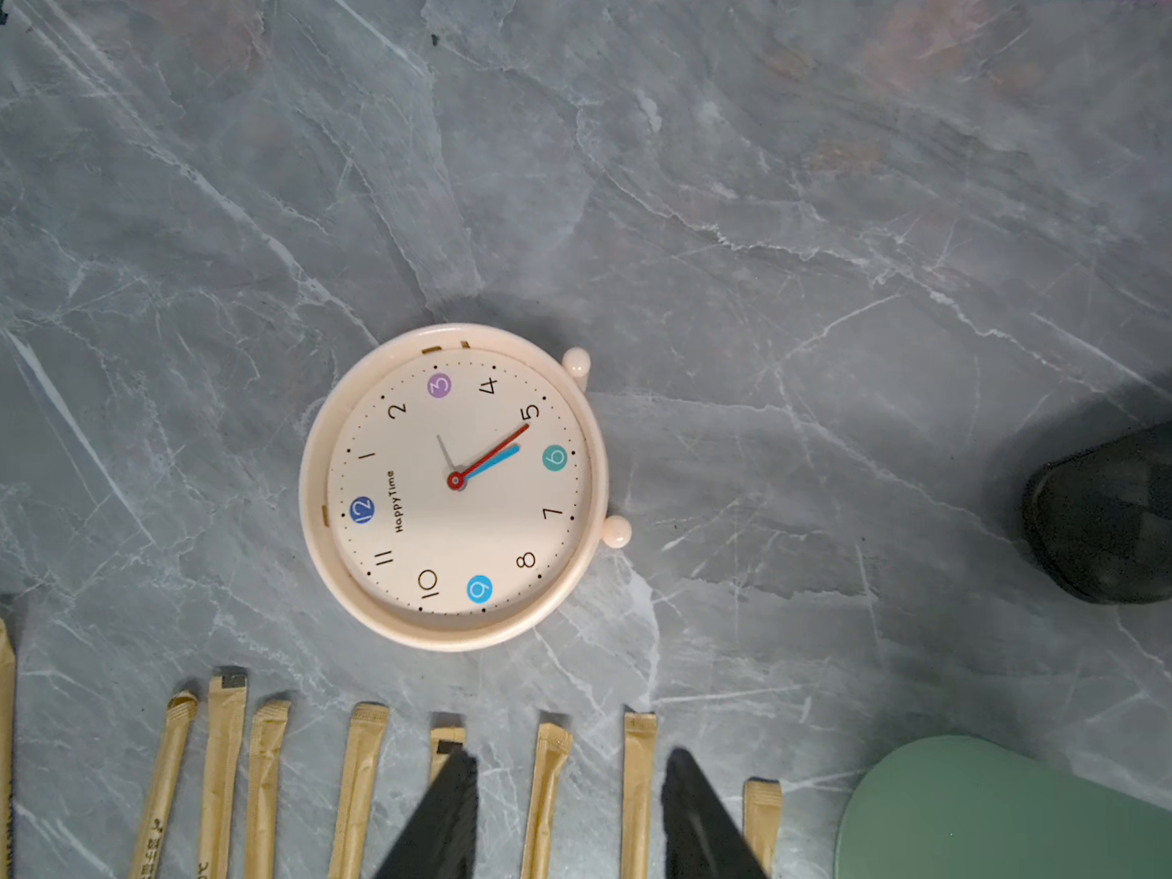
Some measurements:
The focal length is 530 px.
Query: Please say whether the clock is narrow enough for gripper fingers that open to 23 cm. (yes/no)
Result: Yes.
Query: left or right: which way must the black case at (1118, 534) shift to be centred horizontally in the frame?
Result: Left.
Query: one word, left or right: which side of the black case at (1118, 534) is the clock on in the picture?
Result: Left.
